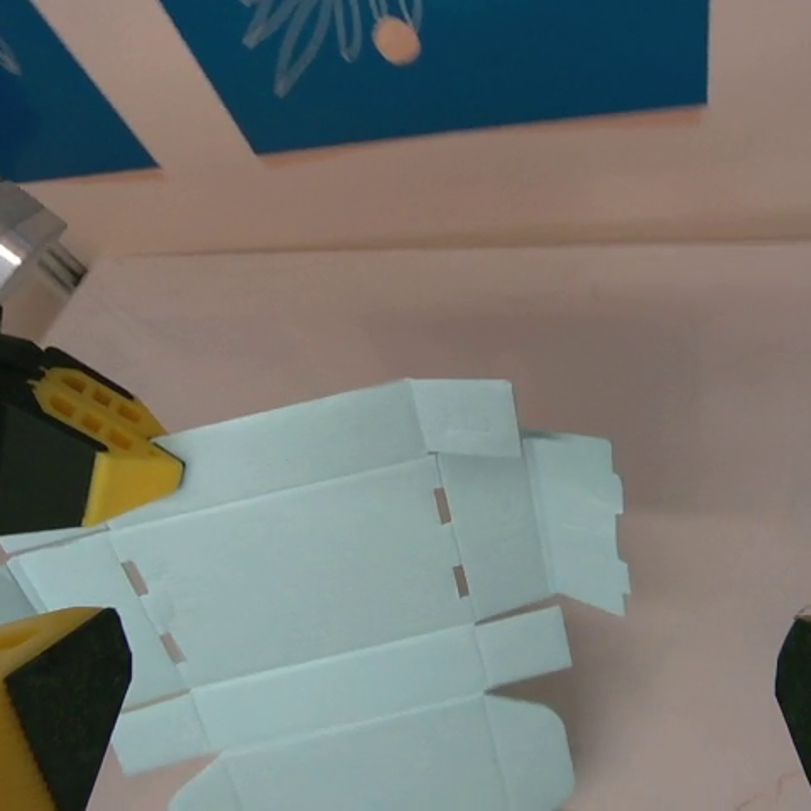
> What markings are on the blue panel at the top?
Pale looping scribbled lines
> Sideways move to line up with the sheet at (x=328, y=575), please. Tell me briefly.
55 mm left, more or less.
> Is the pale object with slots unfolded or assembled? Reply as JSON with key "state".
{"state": "unfolded"}
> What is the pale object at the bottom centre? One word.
Box
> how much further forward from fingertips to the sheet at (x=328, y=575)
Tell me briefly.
167 mm or so.
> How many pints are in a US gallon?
There are 8 US pints in a US gallon.
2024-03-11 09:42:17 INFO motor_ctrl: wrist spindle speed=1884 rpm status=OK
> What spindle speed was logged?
1884 rpm
